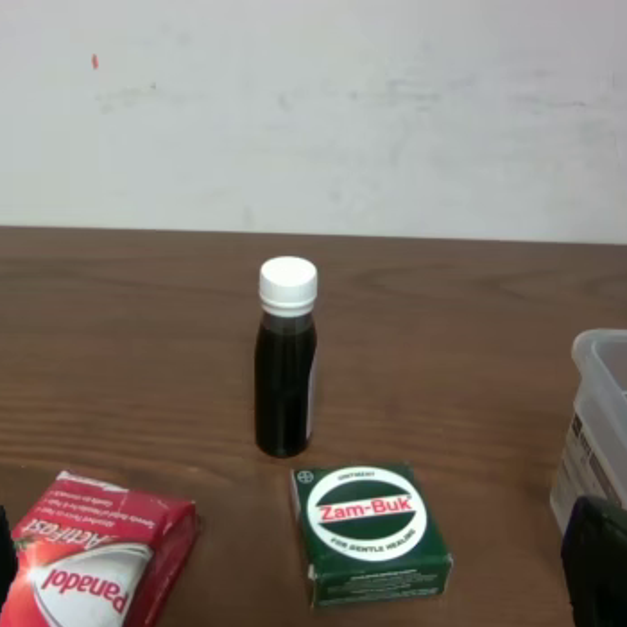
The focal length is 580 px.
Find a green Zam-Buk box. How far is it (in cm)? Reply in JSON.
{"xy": [380, 558], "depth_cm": 25.7}
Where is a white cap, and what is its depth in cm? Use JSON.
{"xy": [289, 276], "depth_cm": 29.0}
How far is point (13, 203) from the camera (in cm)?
62.5
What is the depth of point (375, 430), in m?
0.364
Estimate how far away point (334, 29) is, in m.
0.515
